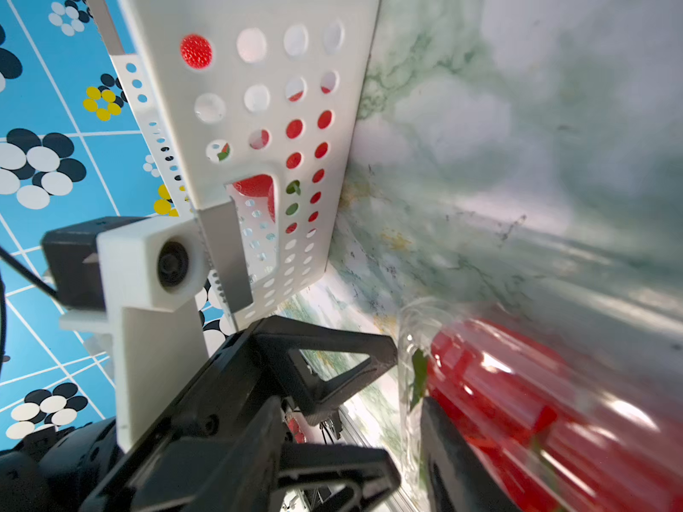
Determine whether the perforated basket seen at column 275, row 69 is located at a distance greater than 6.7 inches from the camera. no
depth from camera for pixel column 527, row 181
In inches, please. ~3.2 inches
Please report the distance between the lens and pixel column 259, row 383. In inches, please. ~6.6 inches
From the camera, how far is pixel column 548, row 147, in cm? ~7.5 centimeters
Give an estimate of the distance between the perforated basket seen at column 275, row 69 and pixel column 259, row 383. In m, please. ~0.149 meters
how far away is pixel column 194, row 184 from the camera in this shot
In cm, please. ~10.0 centimeters
